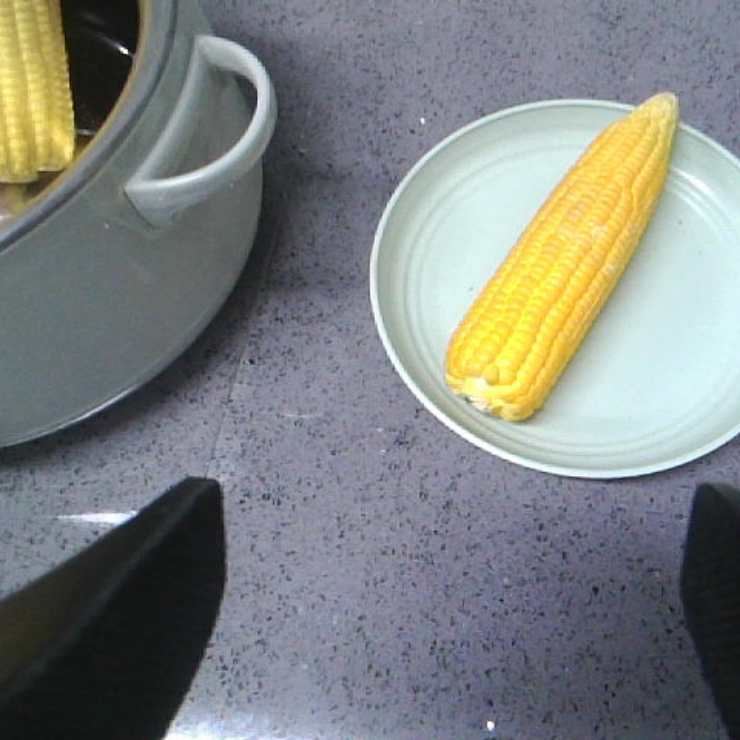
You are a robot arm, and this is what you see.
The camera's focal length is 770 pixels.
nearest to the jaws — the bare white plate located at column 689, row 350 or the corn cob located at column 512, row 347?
The corn cob
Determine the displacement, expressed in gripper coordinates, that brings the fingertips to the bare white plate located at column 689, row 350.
Right: 10.6 cm, down: 5.7 cm, forward: 22.4 cm
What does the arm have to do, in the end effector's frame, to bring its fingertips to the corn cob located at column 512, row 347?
Right: 2.2 cm, down: 4.0 cm, forward: 18.6 cm
